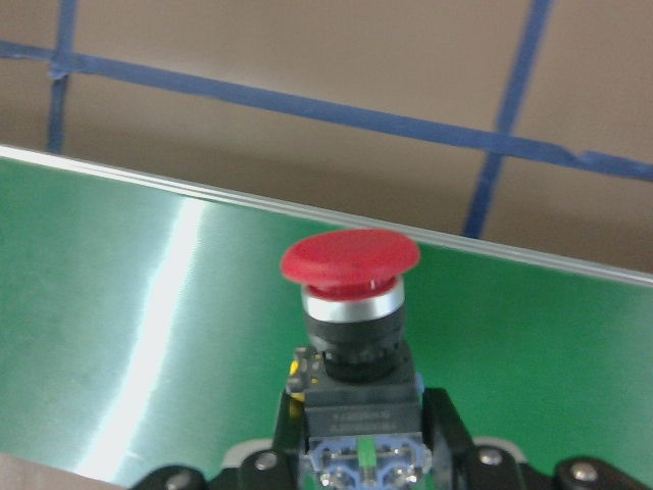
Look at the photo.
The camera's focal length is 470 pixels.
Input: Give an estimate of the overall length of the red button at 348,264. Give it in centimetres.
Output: Looks like 3.9 cm.
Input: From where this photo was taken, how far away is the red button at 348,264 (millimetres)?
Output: 131 mm from the camera.
